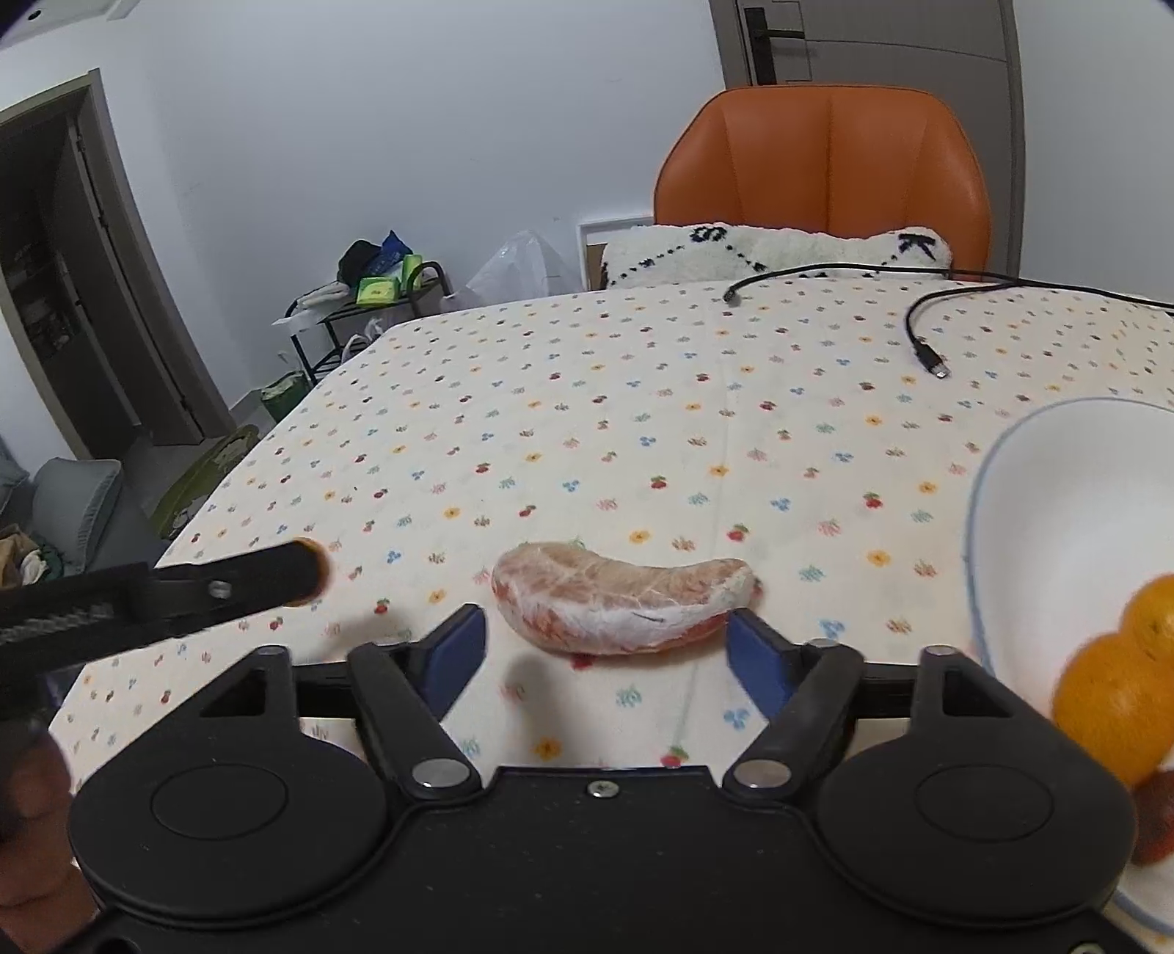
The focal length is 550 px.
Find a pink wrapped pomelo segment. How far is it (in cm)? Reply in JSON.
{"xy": [623, 605], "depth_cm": 15.4}
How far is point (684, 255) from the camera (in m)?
0.656
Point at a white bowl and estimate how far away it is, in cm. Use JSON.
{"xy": [1043, 506], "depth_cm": 14.4}
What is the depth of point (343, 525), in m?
0.250
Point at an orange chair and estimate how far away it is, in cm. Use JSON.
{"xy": [822, 139], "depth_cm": 61.0}
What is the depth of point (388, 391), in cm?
35.9
